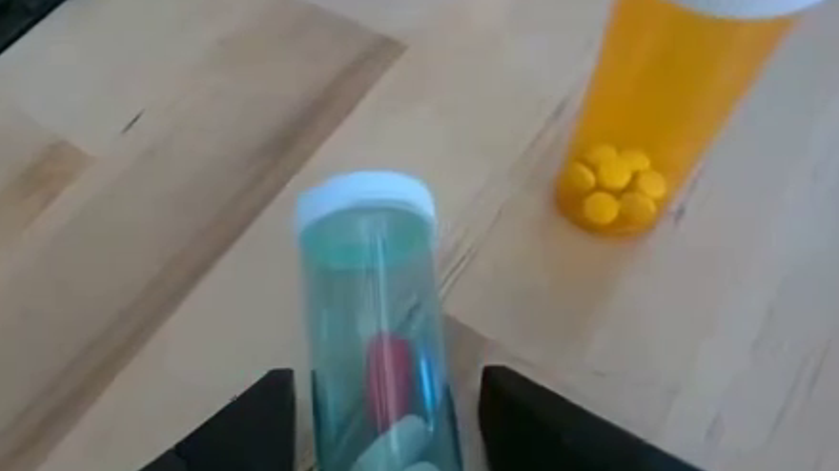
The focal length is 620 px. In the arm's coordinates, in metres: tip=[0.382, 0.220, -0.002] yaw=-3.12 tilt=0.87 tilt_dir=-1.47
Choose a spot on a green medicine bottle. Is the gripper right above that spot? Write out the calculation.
Green medicine bottle: at (382, 401)
Going straight down, the gripper lands at: (400, 393)
Offset right in the picture ≈ -0.003 m
Offset up in the picture ≈ -0.006 m
Picture right, in the arm's axes = (cos(yaw), sin(yaw)) = (cos(-3.12), sin(-3.12)) = (-1.000, -0.022)
Picture up, in the arm's axes = (-sin(yaw), cos(yaw)) = (0.022, -1.000)
Move = offset right × picture right + offset up × picture up = -0.003 × (-1.000, -0.022) + (-0.006) × (0.022, -1.000) = (0.003, 0.006) m
New position = tip + move = (0.382, 0.220) + (0.003, 0.006) = (0.385, 0.226) m
Distance to move = √(0.003² + 0.006²) = 0.007 m
Lined up (within 0.02 m)? 0.007 < 0.02, so yes
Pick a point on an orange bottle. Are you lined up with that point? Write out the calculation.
Orange bottle: at (672, 84)
Going straight down, the gripper lands at: (400, 393)
Offset right in the picture ≈ 0.042 m
Offset up in the picture ≈ 0.032 m
Picture right, in the arm's axes = (cos(yaw), sin(yaw)) = (cos(-3.12), sin(-3.12)) = (-1.000, -0.022)
Picture up, in the arm's axes = (-sin(yaw), cos(yaw)) = (0.022, -1.000)
Move = offset right × picture right + offset up × picture up = 0.042 × (-1.000, -0.022) + 0.032 × (0.022, -1.000) = (-0.041, -0.033) m
New position = tip + move = (0.382, 0.220) + (-0.041, -0.033) = (0.341, 0.187) m
Distance to move = √((-0.041)² + (-0.033)²) = 0.053 m
Lined up (within 0.02 m)? 0.053 ≥ 0.02, so no
